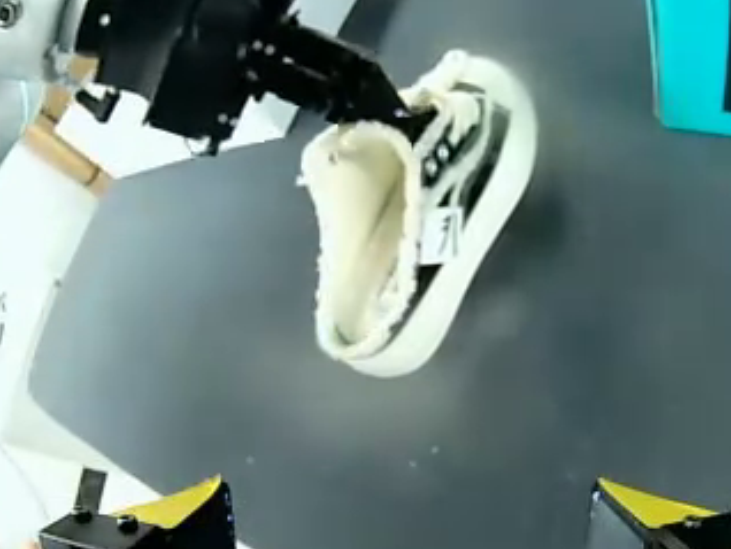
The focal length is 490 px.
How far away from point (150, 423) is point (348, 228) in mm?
275

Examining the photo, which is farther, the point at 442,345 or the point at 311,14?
the point at 311,14

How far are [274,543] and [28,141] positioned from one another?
1.40 m

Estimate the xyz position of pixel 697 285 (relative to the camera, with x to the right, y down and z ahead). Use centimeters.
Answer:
(20.3, 0.3, 24.8)

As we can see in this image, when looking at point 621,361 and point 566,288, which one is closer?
point 621,361

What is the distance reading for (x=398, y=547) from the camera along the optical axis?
265 millimetres

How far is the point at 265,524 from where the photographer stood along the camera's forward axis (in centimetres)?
31.5

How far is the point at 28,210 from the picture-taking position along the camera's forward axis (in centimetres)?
121.5

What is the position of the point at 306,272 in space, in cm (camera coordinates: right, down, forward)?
(-4.9, -0.2, 40.3)

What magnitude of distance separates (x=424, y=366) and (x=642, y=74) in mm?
305

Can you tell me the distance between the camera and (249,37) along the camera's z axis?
0.704ft

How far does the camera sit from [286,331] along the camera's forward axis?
38.5 cm

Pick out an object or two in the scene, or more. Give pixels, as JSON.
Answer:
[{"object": "shoe", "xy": [401, 226]}]

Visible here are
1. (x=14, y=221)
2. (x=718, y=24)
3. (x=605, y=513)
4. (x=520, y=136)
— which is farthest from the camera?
(x=14, y=221)

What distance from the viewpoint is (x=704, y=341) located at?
9.15 inches

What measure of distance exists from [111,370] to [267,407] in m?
0.25

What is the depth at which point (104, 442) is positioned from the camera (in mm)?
448

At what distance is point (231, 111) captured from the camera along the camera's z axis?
0.25 m
